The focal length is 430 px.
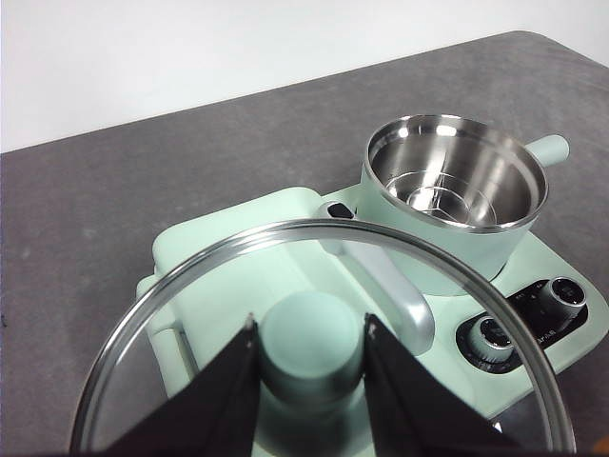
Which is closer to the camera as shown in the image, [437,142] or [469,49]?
[437,142]

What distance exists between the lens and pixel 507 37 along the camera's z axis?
0.918 metres

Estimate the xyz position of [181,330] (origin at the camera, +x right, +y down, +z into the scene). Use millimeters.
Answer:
(-100, 78, 333)

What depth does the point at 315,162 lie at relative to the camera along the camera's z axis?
596 mm

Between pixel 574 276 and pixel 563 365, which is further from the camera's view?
pixel 574 276

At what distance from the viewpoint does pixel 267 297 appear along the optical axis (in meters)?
0.340

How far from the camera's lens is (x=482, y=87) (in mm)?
764

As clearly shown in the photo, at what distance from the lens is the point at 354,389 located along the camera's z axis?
0.378 ft

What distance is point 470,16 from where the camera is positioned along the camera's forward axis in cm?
85.0

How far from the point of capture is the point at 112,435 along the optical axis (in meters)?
0.330

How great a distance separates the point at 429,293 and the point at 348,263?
0.289 feet

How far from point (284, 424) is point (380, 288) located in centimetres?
21.0

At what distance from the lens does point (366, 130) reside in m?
0.655

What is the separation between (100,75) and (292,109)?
0.896ft

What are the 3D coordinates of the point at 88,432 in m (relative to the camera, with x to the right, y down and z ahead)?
(-0.073, 0.066, 0.141)

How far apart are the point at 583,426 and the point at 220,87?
0.622m

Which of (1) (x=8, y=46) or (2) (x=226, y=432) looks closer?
(2) (x=226, y=432)
